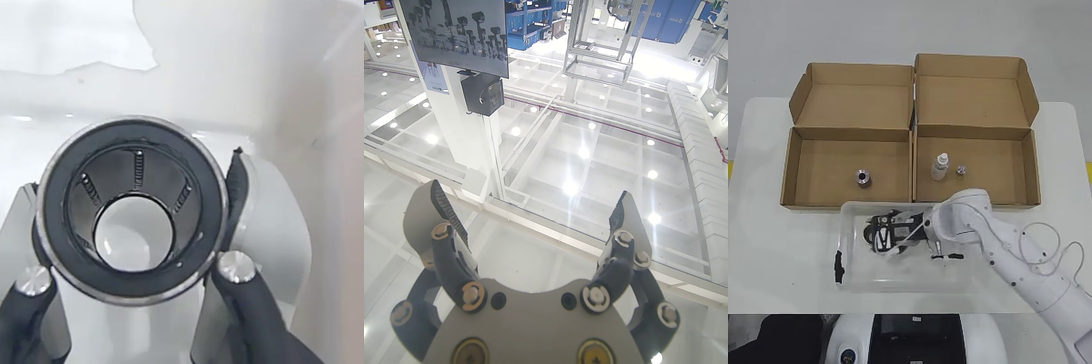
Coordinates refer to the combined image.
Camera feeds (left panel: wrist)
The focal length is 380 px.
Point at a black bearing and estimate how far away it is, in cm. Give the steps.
Position in the image: (209, 213)
Opposite edges: (37, 211), (225, 211)
Apparent size = 225 - 37 = 188 px
Physical size ≈ 5.1 cm
Distance = focal length × physical size / apparent size = 380 × 5.1 / 188 = 10.3 cm
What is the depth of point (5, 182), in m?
0.19
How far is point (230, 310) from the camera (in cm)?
8.2
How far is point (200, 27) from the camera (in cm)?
13.3
